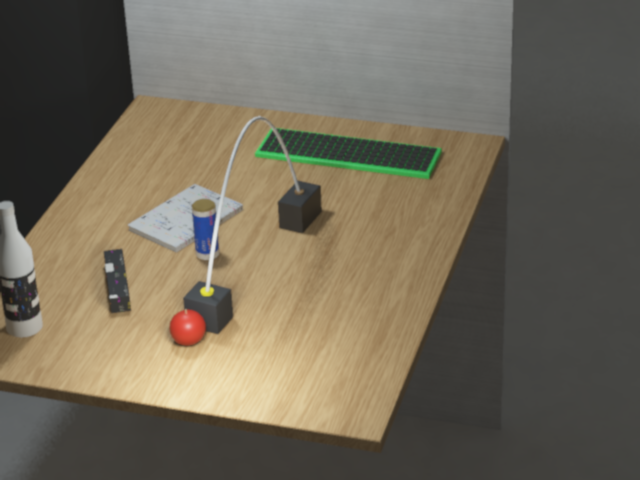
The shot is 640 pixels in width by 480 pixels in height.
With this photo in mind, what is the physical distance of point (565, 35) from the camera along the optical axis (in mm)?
6744

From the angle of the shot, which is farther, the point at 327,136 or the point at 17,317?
the point at 327,136

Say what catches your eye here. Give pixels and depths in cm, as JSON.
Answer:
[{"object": "can", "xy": [204, 228], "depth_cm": 378.8}, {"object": "bottle", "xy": [17, 279], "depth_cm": 354.4}]

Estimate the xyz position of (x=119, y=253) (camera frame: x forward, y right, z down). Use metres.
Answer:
(3.802, -0.439, 0.030)

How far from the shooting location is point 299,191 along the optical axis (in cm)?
391.9

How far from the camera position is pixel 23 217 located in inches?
197.49

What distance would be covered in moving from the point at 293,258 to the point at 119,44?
1308mm

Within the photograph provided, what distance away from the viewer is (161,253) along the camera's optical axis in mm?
3870

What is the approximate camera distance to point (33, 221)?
16.449ft

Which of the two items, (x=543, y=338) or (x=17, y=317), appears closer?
(x=17, y=317)

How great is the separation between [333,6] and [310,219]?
0.58m

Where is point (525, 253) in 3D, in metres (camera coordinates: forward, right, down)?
(5.481, 0.649, 0.043)

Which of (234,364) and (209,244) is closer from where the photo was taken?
(234,364)

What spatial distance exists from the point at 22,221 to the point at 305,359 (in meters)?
1.74

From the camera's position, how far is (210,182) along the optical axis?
4120 millimetres

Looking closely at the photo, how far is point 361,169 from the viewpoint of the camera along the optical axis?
413.7cm

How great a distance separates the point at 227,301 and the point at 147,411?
1.027ft

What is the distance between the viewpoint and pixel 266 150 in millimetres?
4207
